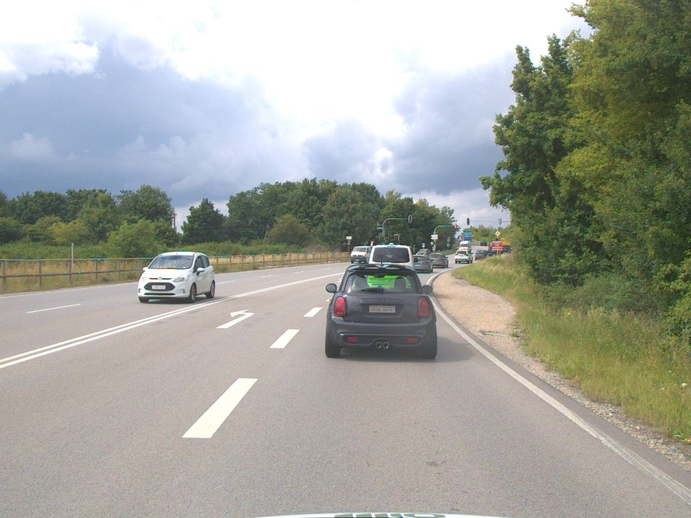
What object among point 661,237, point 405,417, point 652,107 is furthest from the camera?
point 652,107

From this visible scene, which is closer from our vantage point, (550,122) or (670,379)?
(670,379)

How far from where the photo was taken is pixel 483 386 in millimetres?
8440

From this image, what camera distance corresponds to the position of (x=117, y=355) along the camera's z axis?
35.1 feet

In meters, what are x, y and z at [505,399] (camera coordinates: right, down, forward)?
(1.75, 1.46, 7.63)

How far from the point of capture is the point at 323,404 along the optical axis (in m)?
7.27

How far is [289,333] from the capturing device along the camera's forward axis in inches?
551

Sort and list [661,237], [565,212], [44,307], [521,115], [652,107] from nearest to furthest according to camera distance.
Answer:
[661,237] → [652,107] → [44,307] → [565,212] → [521,115]

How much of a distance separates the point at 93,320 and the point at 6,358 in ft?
19.2

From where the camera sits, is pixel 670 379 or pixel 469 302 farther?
pixel 469 302

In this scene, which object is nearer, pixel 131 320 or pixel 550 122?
pixel 131 320

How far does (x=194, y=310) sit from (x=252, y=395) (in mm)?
12034

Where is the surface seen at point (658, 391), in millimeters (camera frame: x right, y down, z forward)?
(3393, 1369, 7520)

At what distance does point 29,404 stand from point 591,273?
17.9 m

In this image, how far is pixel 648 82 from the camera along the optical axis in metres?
14.5

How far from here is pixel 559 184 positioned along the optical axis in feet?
82.6

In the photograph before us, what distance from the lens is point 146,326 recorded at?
1505 centimetres

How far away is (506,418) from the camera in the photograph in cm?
664

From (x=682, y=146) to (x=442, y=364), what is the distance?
5643 mm

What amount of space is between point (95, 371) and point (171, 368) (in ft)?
3.21

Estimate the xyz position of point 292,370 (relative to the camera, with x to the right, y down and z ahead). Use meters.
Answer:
(-0.73, 1.45, 9.55)

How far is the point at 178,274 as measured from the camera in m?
22.7

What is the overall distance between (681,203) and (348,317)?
6.98 metres
